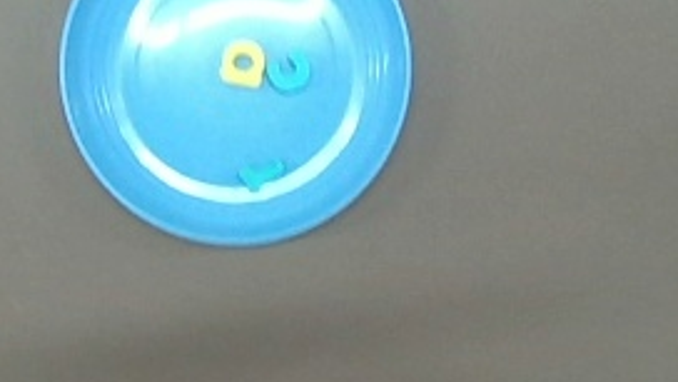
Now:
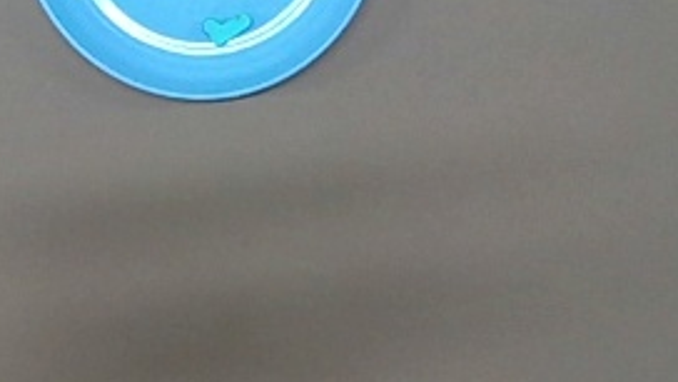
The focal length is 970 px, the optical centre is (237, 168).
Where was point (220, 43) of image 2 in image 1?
[255, 189]
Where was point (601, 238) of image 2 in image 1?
[638, 376]
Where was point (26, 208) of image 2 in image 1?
[61, 355]
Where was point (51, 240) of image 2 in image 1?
out of view
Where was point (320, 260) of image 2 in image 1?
out of view
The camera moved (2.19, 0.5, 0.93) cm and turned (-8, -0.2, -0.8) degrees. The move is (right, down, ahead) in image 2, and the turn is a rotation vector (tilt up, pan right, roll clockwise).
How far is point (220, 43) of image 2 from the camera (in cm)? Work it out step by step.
Same point in image 1: (255, 189)
Lens distortion: small
Without the rotation = (255, 189) rotated by (8, 0.2, 0.8) degrees = (259, 53)
Shift in x = 259 - 220 = 39 px
Pixels from centre = 259 - 237 = 22 px
Depth = (focal length · move right - pixels from centre · move ahead) / shift = (970 · 2.19 - 22 · 0.93) / 39 = (2124.3 - 20.46) / 39 = 2103.84 / 39 = 53.9 cm
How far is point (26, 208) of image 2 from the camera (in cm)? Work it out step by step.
Same point in image 1: (61, 355)
Lens distortion: small
Without the rotation = (61, 355) rotated by (8, 0.2, 0.8) degrees = (66, 215)
Shift in x = 66 - 26 = 40 px
Pixels from centre = 66 - 237 = -171 px
Depth = (focal length · move right - pixels from centre · move ahead) / shift = (970 · 2.19 - (-171) · 0.93) / 40 = (2124.3 - (-159.03)) / 40 = 2283.33 / 40 = 57.1 cm
